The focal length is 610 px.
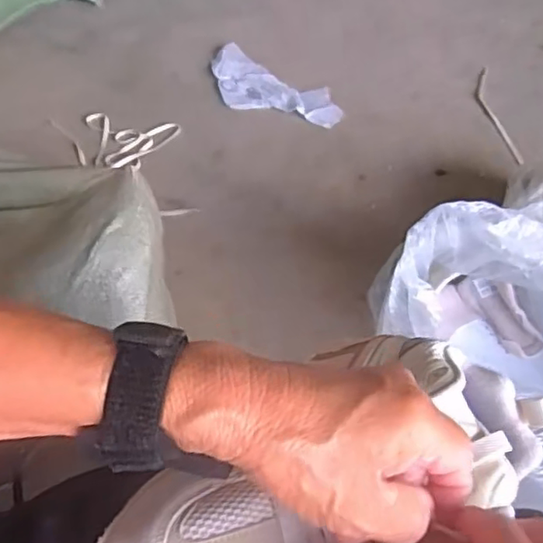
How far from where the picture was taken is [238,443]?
0.234m

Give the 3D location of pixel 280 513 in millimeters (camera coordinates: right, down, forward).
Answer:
(5, 114, 294)

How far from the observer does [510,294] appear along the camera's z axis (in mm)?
720

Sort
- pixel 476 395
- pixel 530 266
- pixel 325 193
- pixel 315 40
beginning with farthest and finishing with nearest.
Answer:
pixel 315 40, pixel 325 193, pixel 530 266, pixel 476 395

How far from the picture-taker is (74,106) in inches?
44.69

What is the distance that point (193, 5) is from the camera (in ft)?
4.494

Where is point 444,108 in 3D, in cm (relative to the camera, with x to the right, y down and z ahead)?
(31.1, -29.2, 106.7)

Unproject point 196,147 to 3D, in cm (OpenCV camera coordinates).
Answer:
(-12.3, -21.0, 105.4)

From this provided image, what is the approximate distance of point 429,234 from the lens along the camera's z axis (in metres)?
0.653

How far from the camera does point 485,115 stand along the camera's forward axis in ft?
3.437

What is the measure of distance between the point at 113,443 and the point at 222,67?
1.040 m

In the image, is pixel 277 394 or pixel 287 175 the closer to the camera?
pixel 277 394

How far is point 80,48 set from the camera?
1.302 meters

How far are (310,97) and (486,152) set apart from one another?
33.5cm

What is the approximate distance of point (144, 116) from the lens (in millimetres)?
1112

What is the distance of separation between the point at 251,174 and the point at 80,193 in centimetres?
34.2

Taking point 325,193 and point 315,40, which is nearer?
point 325,193

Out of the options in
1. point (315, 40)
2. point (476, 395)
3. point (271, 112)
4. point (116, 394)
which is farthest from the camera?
point (315, 40)

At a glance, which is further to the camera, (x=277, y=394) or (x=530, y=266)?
(x=530, y=266)

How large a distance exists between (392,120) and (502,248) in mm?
512

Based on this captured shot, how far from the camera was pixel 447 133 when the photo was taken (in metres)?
1.027

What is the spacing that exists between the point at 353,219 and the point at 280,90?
1.143 feet

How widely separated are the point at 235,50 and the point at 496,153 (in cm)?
55.2
